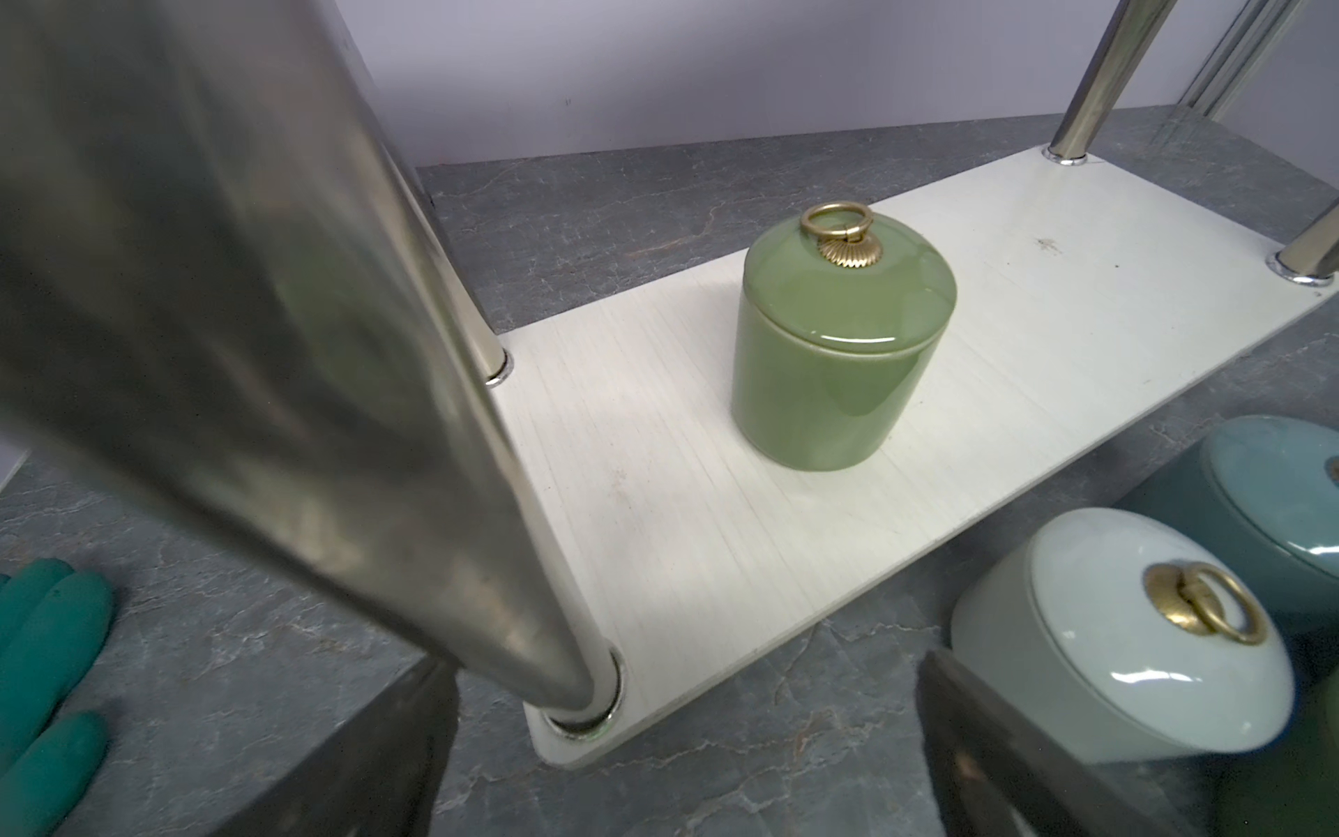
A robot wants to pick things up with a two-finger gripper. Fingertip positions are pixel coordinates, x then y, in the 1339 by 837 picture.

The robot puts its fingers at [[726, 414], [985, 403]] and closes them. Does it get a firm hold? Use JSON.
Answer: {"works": false, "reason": "slips"}

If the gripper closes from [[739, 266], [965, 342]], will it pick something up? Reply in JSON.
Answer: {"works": true}

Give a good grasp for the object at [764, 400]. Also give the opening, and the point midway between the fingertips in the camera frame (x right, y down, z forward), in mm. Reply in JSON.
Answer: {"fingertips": [[722, 328], [959, 315]], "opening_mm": 89, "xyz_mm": [62, -32, 176]}

